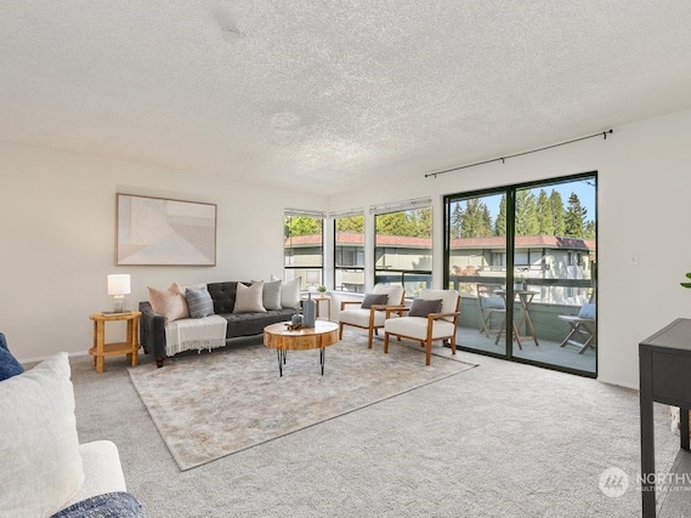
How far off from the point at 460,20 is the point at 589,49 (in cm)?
92

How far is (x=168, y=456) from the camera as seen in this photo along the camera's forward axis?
7.48 ft

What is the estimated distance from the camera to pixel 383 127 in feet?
11.9

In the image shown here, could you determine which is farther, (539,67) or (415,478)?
(539,67)

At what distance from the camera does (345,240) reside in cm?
713

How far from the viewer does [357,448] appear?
2.34 m

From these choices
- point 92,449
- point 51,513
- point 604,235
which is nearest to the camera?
point 51,513

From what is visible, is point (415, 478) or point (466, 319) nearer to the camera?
point (415, 478)

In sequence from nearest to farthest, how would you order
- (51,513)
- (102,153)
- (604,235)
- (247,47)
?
(51,513) → (247,47) → (604,235) → (102,153)

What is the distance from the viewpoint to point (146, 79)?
2748 mm

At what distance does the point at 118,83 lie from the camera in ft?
9.23

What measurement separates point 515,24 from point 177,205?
4827 millimetres

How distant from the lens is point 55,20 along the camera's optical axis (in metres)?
2.11

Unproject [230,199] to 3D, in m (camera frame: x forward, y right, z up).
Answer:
(5.97, -1.87, 0.97)

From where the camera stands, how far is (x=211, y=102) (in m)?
3.11

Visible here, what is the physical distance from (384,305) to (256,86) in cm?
355

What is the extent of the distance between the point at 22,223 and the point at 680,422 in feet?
21.0

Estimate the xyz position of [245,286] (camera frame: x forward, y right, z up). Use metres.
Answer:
(5.49, -1.49, -0.42)

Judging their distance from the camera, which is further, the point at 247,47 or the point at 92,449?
the point at 247,47

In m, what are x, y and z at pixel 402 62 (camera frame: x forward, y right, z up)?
(2.42, 0.39, 1.33)

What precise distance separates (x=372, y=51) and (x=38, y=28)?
6.47ft

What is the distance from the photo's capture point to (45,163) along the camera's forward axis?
177 inches

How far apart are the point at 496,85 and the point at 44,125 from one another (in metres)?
4.29
